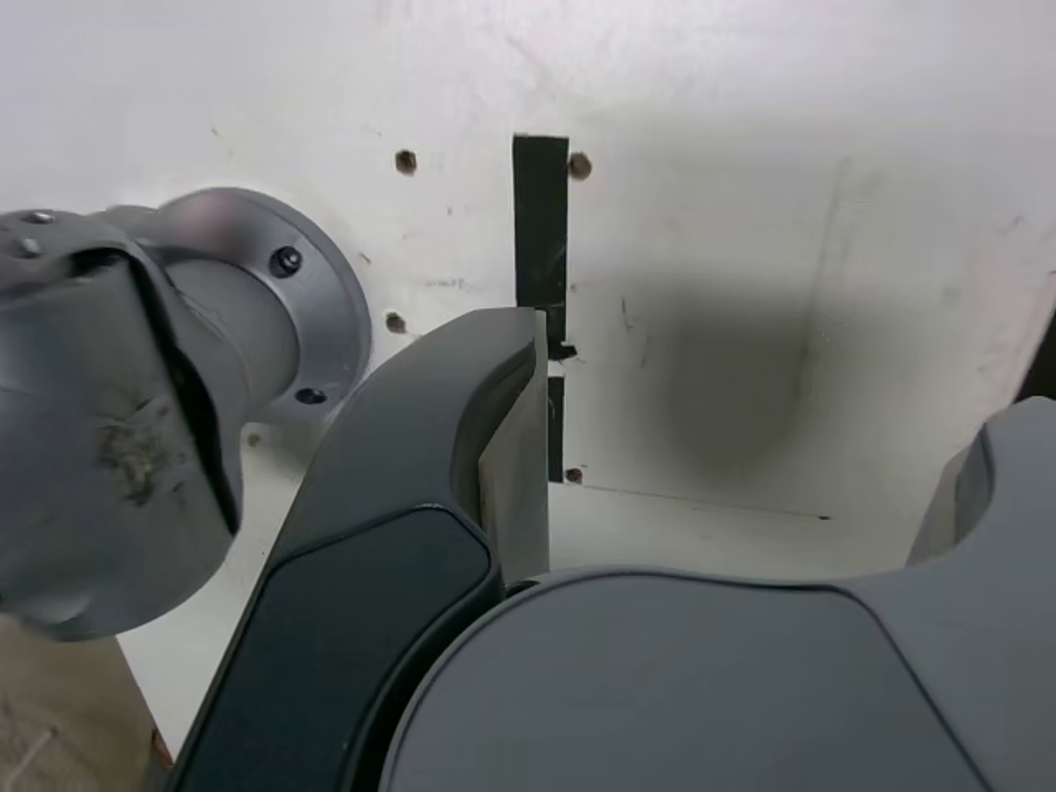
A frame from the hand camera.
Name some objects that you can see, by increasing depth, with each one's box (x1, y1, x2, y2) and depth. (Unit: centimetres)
1. black tape strip: [513, 135, 576, 360]; 23.4 cm
2. black tape strip: [1015, 315, 1056, 401]; 23.5 cm
3. black tape strip: [548, 376, 564, 482]; 28.0 cm

